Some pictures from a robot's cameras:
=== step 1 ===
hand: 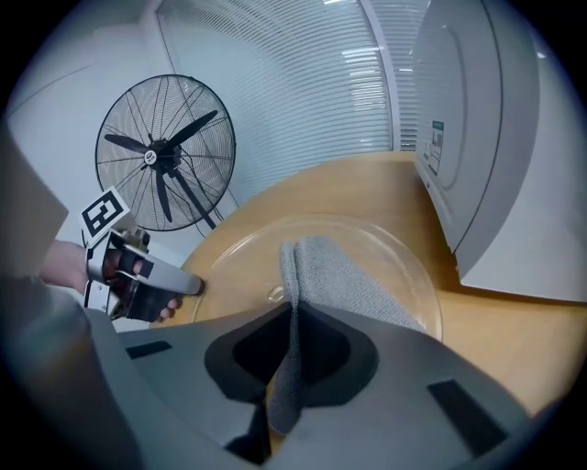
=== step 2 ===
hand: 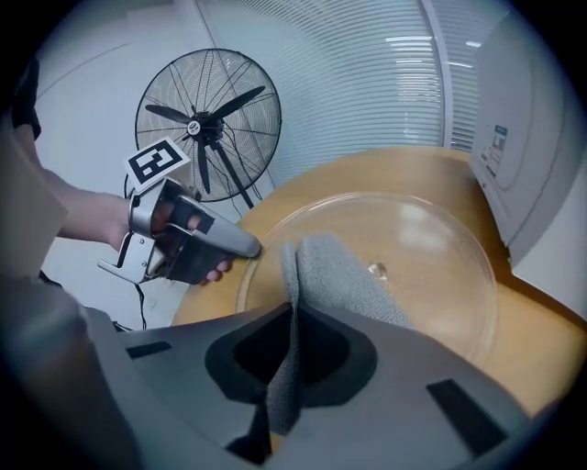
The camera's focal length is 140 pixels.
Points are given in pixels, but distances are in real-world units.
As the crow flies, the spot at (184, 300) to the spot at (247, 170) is 71.3 cm.
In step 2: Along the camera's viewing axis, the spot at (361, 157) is 35.5 cm out.
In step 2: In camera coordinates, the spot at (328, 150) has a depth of 67.4 cm.
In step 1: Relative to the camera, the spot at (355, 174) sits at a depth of 31.5 cm.
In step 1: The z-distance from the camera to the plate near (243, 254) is 19.4 cm.
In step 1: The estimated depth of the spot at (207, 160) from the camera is 58.5 cm.
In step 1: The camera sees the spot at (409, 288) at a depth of 9.2 cm.
